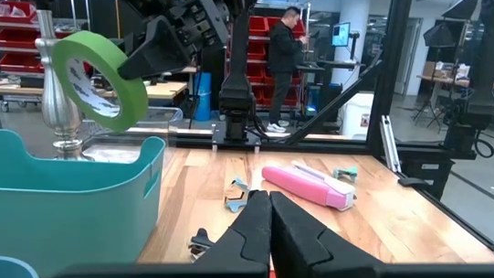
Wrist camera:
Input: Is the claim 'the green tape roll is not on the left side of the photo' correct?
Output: No.
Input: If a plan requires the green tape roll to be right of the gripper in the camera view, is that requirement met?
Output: No.
